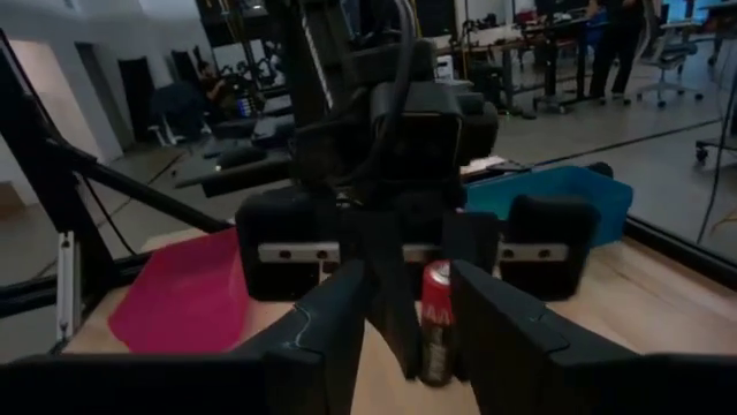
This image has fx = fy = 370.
[request] Operator question: how far should I jog the arm left/right and up/down to center on the red-ended battery?
(A) right: 0.013 metres / down: 0.037 metres (B) right: 0.013 metres / up: 0.037 metres
[reply] (A) right: 0.013 metres / down: 0.037 metres
[request] What's the remaining forward stroke to the red-ended battery (meters)?
[reply] 0.010 metres.
